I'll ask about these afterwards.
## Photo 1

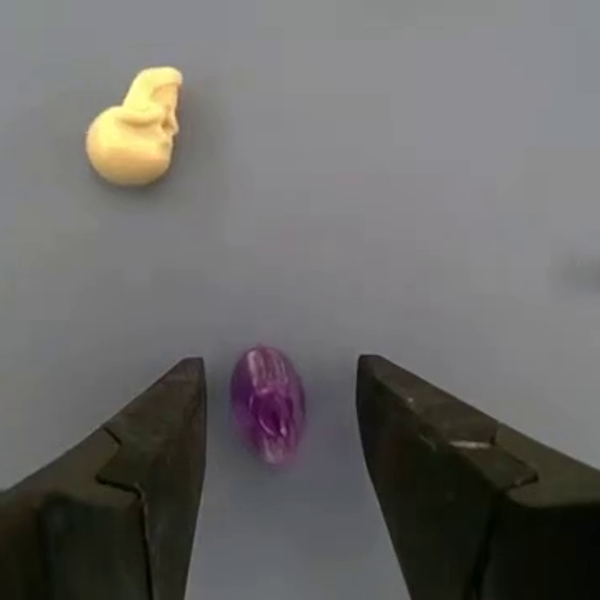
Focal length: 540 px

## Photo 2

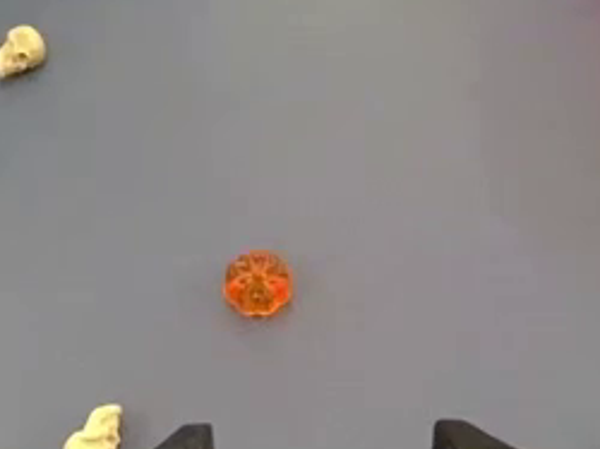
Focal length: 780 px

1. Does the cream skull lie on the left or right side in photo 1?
left
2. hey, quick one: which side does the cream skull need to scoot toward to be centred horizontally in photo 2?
right
